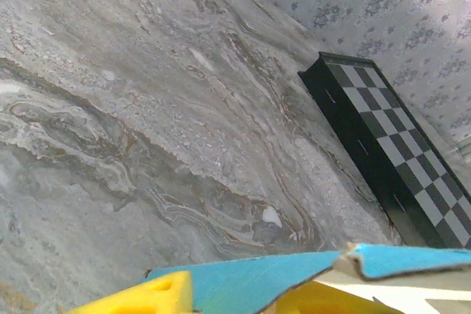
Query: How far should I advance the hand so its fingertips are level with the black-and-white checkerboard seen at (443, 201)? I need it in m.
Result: 0.277 m
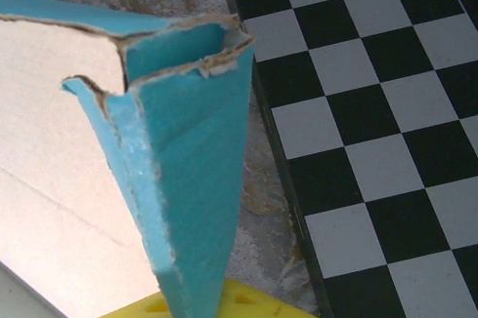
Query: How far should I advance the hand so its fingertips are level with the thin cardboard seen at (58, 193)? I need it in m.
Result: 0.047 m
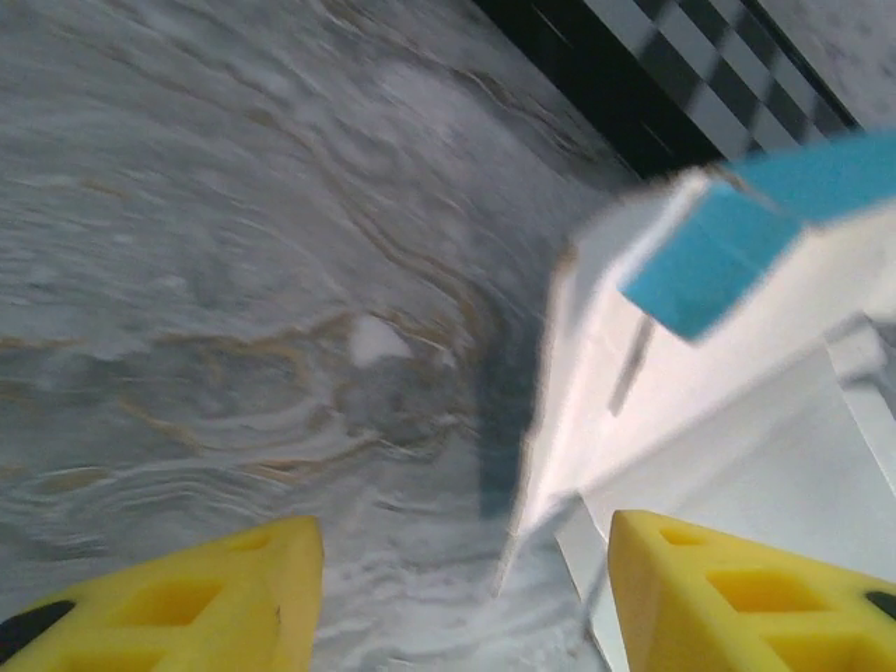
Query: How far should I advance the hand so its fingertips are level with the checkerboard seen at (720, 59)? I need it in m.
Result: 0.286 m
